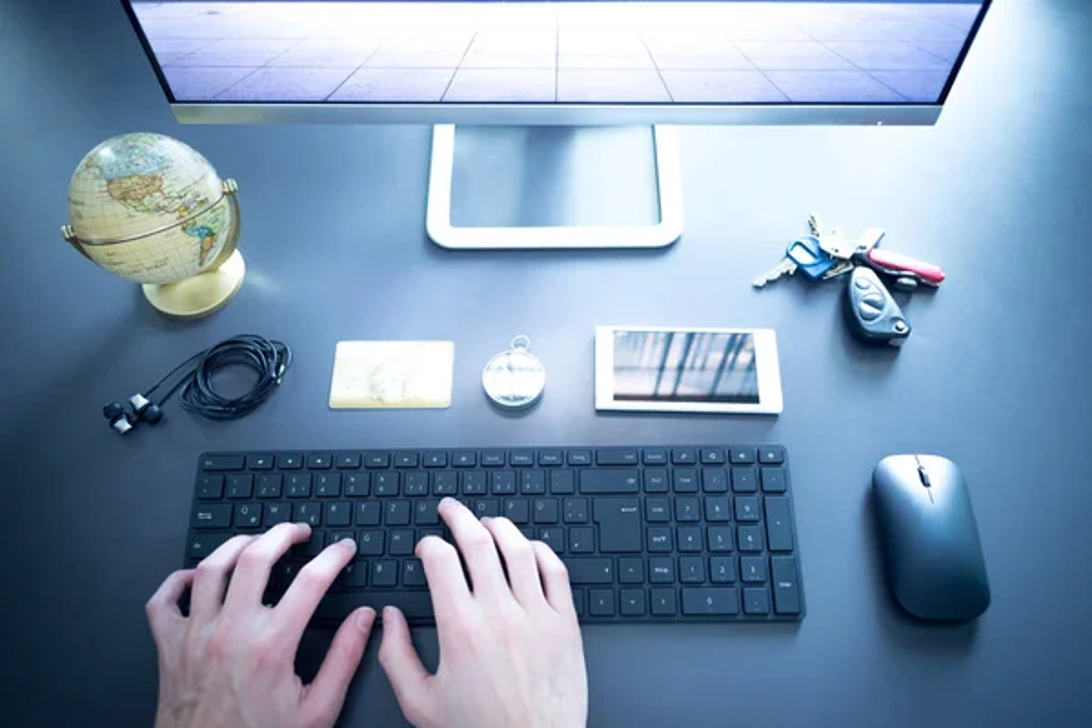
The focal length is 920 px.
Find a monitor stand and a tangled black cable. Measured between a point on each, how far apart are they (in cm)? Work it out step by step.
Monitor stand: at (554, 188), depth ≈ 72.2 cm
Tangled black cable: at (219, 359), depth ≈ 66.2 cm
Difference in the image plane ≈ 27.6 cm
Depth difference = 72.2 - 66.2 = 6.0 cm
Straight-line distance = sqrt(difference in the image plane^2 + depth difference^2) = sqrt(27.6^2 + 6.0^2) = 28.2 cm
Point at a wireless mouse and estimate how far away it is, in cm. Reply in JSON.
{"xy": [930, 537], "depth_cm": 57.2}
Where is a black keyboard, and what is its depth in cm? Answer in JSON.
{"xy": [557, 501], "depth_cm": 60.5}
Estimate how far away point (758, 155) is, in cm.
74.3
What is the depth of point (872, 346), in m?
0.660
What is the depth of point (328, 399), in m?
0.647
